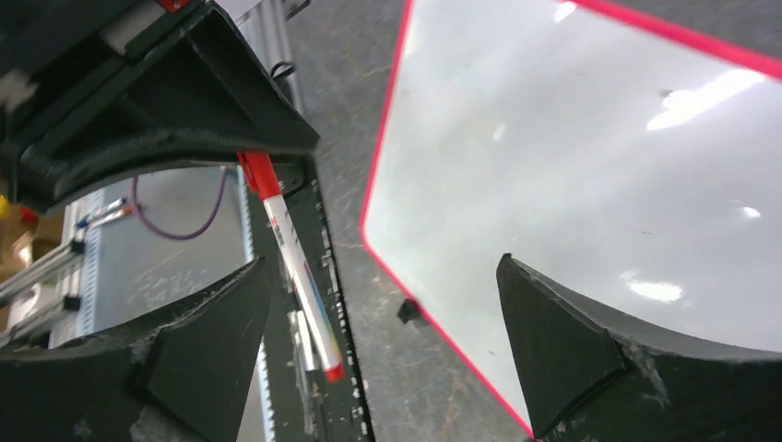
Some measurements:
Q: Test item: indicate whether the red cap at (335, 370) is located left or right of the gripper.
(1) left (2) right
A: 1
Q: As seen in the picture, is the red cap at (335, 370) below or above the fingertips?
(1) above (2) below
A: 2
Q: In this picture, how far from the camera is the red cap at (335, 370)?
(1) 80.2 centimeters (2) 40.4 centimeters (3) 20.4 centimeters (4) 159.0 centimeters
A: 3
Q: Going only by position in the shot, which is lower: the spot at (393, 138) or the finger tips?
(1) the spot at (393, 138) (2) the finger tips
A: 2
